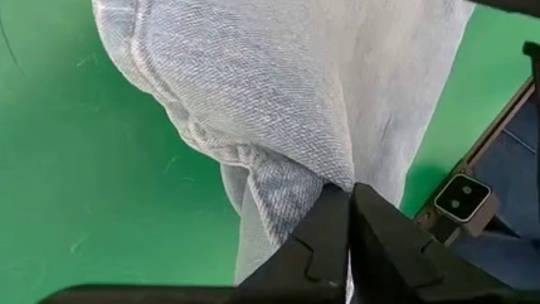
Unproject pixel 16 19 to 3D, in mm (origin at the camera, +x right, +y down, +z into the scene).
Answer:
(-150, -79, 247)

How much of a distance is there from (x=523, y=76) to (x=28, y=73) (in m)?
0.449

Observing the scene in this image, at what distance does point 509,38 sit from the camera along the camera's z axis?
1.290 ft

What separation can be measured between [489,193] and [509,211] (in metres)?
0.307

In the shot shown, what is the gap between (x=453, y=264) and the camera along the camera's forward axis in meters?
0.063

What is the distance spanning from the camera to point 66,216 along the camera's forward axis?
0.288 meters

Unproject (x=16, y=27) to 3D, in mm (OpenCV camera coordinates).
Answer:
(-151, -75, 249)

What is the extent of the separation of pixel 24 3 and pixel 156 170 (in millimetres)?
133

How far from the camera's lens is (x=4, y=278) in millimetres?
284

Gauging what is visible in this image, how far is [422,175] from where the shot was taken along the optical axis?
396 mm

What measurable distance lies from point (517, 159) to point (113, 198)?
1.806 ft

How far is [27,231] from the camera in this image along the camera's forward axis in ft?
0.924

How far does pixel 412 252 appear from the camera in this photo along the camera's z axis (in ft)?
0.218

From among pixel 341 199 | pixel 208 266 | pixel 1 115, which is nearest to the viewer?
pixel 341 199

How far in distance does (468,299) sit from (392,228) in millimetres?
36

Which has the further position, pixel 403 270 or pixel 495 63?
pixel 495 63

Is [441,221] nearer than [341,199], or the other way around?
[341,199]

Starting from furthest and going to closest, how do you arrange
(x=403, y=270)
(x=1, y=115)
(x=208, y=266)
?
(x=208, y=266)
(x=1, y=115)
(x=403, y=270)

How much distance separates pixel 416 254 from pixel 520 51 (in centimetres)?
42.9

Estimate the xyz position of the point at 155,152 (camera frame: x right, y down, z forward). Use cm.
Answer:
(-8.1, 0.0, 29.9)

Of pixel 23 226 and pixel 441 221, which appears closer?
pixel 23 226

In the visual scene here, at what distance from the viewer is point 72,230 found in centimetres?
29.2

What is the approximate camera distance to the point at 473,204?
0.366 meters
